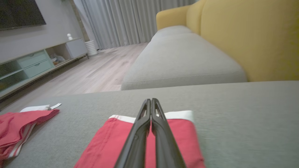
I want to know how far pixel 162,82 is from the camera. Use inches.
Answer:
19.6 in
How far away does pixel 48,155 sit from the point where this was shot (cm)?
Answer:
20.4 cm
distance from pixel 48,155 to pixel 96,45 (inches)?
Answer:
157.2 in
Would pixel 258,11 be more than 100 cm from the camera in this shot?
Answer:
Nope
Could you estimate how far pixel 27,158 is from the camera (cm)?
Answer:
20.6 cm
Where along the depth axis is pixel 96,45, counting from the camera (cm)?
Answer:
355.0 cm
